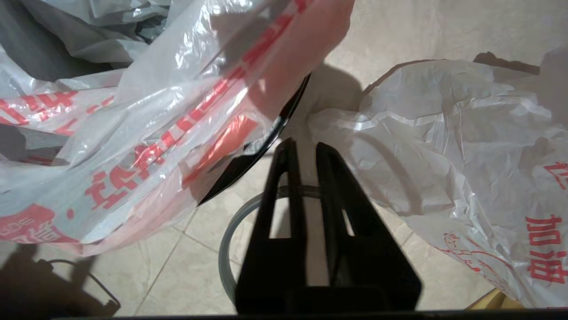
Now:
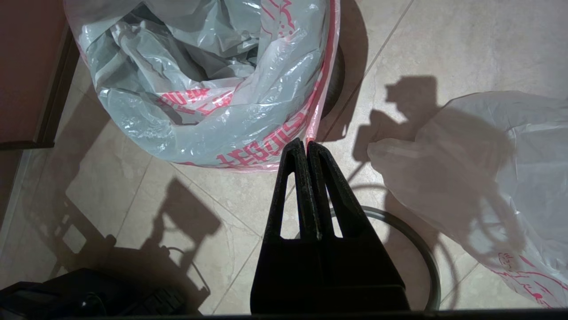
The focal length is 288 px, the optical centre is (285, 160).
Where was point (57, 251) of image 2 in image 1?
out of view
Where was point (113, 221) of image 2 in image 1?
out of view
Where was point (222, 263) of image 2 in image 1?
[134, 269]
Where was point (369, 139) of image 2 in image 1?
[309, 109]
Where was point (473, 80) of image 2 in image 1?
[417, 43]
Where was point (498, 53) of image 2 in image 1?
[442, 15]
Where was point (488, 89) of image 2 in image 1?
[430, 55]
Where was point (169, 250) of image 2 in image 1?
[52, 263]
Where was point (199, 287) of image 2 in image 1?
[104, 301]
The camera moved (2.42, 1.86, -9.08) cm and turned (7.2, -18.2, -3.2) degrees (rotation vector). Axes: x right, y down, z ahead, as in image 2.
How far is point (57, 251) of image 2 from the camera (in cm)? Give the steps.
In image 1: out of view, so can't triangulate
Depth ≈ 78.3 cm
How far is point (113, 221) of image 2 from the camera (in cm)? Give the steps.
In image 1: out of view, so can't triangulate
Depth ≈ 69.5 cm
